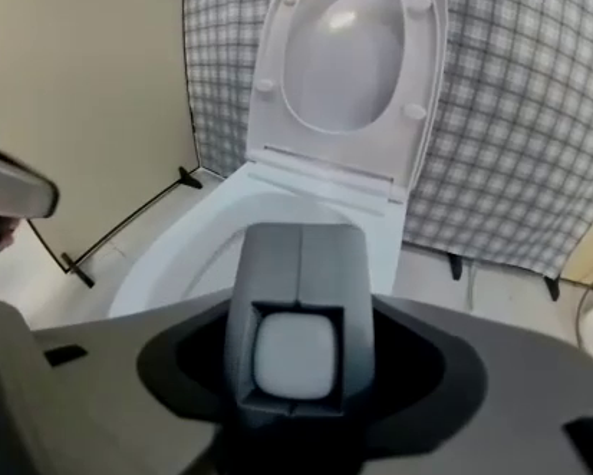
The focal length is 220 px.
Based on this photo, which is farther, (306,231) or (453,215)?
(453,215)

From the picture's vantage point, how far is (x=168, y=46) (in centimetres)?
64.2

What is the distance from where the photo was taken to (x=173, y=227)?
13.17 inches

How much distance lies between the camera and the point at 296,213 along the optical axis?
1.451ft

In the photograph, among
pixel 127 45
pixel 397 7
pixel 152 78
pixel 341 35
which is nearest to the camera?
pixel 397 7

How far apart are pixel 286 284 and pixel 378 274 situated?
255mm

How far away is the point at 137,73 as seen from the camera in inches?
23.87

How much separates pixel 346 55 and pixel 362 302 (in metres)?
0.452

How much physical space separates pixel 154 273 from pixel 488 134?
82.6cm

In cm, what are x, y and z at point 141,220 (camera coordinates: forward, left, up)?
(90.5, 72.2, 4.8)

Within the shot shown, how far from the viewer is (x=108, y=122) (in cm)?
61.6

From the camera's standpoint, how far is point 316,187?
0.411 m

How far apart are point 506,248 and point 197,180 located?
1.486 meters

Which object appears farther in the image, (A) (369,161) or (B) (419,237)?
(B) (419,237)

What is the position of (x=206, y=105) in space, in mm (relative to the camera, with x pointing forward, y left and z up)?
(852, 440, 598)

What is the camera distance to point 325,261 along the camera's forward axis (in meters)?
0.073

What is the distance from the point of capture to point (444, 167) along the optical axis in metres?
0.565

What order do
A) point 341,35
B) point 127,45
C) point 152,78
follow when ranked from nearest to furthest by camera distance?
point 341,35
point 127,45
point 152,78

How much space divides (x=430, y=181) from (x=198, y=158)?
1.169 meters

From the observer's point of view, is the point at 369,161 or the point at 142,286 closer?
the point at 142,286

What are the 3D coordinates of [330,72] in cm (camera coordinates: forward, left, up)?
(34.8, -6.8, 32.7)

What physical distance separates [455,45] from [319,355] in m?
0.687

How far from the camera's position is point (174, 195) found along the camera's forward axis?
1027 mm
